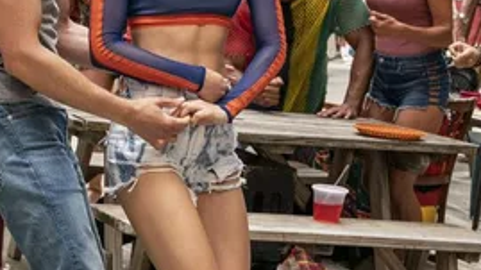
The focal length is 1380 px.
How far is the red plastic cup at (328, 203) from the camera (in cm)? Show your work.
Edge pixels: (330, 184), (330, 223)
Physical span ≈ 15.6 cm
Span in pixels = 223 - 184 = 39 px
Distance = focal length * physical span / span in pixels = 1380 * 15.6 / 39 = 552.0 cm
